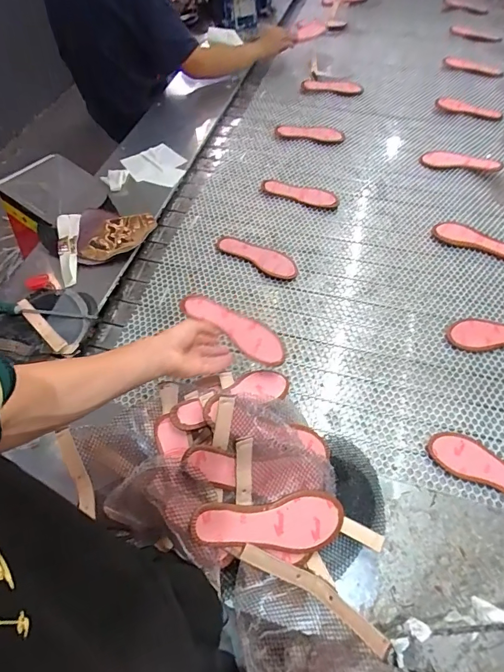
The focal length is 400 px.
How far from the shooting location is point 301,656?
54.2cm

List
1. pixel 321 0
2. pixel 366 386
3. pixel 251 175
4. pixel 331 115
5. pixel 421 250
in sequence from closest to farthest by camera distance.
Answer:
pixel 366 386
pixel 421 250
pixel 251 175
pixel 331 115
pixel 321 0

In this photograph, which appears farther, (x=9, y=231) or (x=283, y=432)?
(x=9, y=231)

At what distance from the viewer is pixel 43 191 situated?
1.188 metres

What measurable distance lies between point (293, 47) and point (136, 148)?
2.395 feet

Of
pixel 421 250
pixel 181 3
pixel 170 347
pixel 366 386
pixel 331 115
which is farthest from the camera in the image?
pixel 181 3

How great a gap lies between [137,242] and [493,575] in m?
0.935

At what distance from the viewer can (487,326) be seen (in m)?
0.882

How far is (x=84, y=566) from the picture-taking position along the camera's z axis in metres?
0.296

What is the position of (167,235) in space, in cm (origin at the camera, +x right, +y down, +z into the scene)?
(-22.4, -26.5, 104.3)

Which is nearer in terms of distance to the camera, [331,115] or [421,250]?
[421,250]

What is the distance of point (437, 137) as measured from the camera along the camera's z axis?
131.5 centimetres

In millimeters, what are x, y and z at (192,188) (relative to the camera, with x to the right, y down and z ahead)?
(-174, -428, 1152)

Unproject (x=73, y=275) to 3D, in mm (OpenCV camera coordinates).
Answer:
(-414, -140, 922)

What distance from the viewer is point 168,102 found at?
1.307 meters

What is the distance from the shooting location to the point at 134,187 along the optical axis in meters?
1.111

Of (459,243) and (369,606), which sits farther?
(459,243)

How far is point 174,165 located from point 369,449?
946mm

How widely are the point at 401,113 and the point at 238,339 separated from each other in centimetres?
116.1

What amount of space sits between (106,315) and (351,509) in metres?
0.662

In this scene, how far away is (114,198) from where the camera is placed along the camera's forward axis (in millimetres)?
1096

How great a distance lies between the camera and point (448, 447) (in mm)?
735

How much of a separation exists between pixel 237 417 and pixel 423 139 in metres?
1.200
